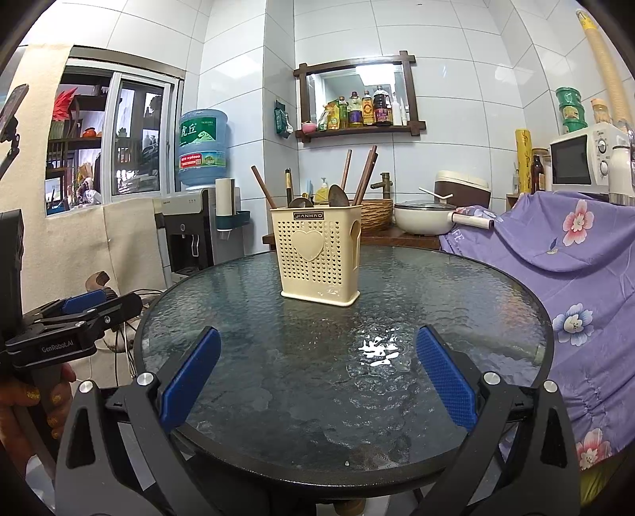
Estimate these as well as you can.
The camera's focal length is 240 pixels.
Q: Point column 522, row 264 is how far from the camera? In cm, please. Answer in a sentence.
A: The distance between the lens and point column 522, row 264 is 59.6 cm.
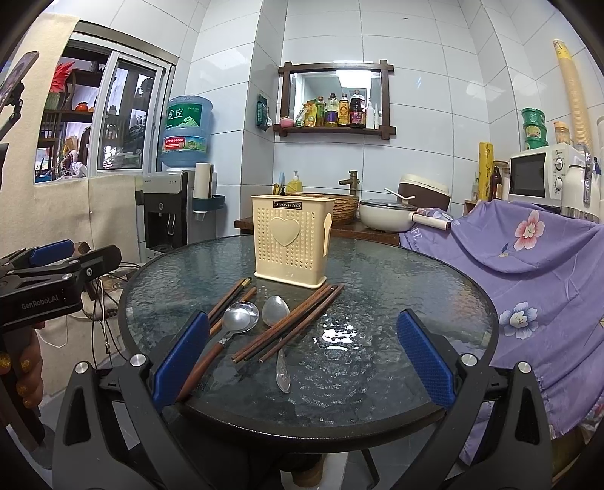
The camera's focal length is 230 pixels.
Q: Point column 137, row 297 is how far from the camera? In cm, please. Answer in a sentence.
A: The distance between the lens and point column 137, row 297 is 31.9 cm.
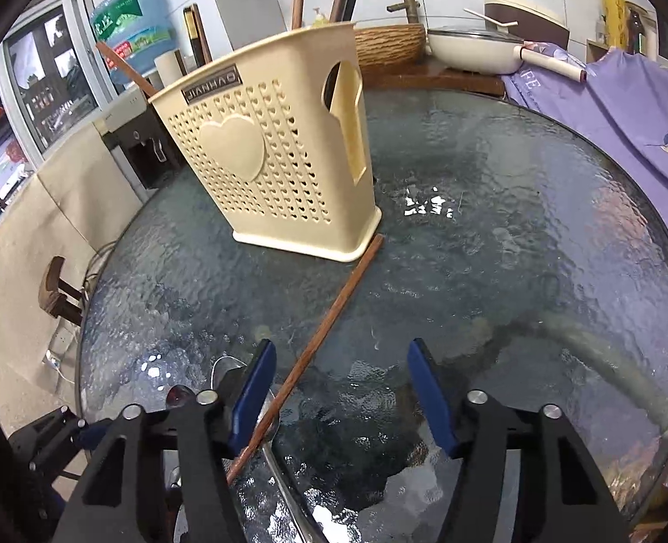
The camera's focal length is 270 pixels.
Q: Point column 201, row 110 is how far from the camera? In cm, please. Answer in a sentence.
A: The distance between the lens and point column 201, row 110 is 13.3 cm.
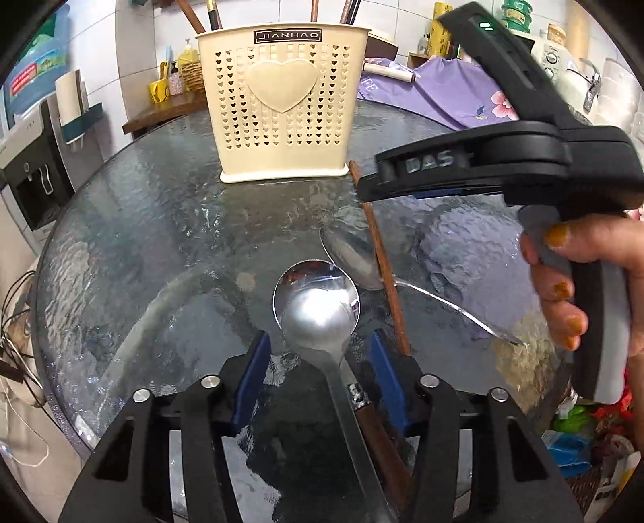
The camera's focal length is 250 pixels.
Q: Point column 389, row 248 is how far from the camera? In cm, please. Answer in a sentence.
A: The distance between the lens and point column 389, row 248 is 18.4 cm.
